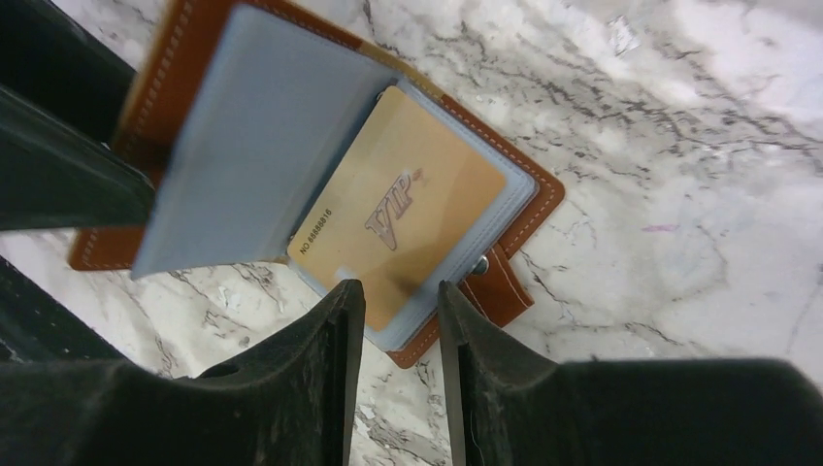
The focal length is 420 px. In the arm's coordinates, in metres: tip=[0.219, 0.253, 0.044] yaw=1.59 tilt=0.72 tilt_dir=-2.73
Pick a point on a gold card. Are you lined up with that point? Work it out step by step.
Gold card: at (412, 186)
Going straight down, the gripper lands at: (414, 274)
Gap right in the picture ≈ 0.000 m
Gap up in the picture ≈ 0.034 m
Picture right, in the arm's axes = (cos(yaw), sin(yaw)) = (cos(1.59), sin(1.59)) = (-0.019, 1.000)
Picture up, in the arm's axes = (-sin(yaw), cos(yaw)) = (-1.000, -0.019)
Move = gap right × picture right + gap up × picture up = 0.000 × (-0.019, 1.000) + 0.034 × (-1.000, -0.019) = (-0.034, -0.001) m
New position = tip + move = (0.219, 0.253) + (-0.034, -0.001) = (0.185, 0.252) m
Length of the move = √((-0.034)² + (-0.001)²) = 0.034 m
Lined up (within 0.02 m)? 0.034 ≥ 0.02, so no
